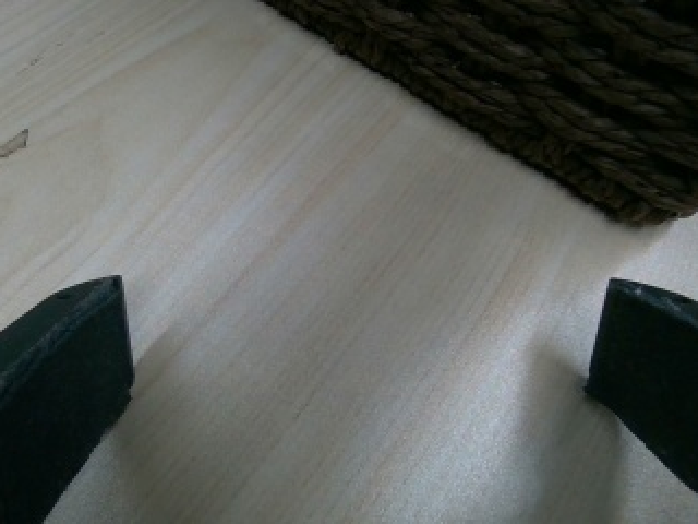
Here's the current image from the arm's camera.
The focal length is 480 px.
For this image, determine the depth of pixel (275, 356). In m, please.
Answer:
About 0.102 meters
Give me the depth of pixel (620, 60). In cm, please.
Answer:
About 10.3 centimeters
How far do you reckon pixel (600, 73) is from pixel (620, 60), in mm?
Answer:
About 4 millimeters
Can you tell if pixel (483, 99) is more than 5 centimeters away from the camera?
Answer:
Yes
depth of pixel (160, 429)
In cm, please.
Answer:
About 9.4 centimeters
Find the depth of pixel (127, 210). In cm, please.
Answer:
About 11.7 centimeters
